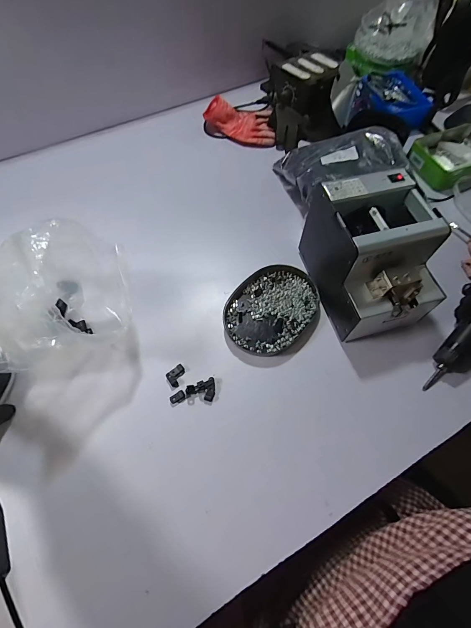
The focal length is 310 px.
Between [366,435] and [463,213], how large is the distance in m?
0.436

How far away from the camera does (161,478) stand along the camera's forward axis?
38.2cm

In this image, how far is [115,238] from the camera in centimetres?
85.0

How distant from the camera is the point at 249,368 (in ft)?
1.476

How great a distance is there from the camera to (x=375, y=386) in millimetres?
442

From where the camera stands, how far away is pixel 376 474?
0.392m

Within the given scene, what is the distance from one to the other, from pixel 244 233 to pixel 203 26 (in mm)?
405

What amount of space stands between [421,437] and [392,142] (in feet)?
1.503

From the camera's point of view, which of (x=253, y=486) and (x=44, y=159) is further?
(x=44, y=159)

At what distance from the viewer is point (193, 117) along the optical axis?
69.8 centimetres

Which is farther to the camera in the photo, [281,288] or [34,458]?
[281,288]

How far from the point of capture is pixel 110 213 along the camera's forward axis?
0.831 metres

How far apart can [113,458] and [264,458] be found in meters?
0.189

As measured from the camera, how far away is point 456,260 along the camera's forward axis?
515 millimetres

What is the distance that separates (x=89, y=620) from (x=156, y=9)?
94.1 centimetres

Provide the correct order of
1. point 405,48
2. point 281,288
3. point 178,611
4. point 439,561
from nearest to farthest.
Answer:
point 439,561
point 178,611
point 281,288
point 405,48

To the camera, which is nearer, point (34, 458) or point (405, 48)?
point (34, 458)

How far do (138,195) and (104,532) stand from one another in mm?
722

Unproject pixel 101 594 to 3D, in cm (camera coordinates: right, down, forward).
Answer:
(-14.2, 29.6, 33.2)

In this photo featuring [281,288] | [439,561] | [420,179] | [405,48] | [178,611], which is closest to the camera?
[439,561]

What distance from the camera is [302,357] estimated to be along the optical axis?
0.452m

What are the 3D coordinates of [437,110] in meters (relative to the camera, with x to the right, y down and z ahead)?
(0.424, -0.429, 0.660)

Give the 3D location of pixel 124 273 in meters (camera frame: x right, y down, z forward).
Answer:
(-0.308, -0.113, 0.872)
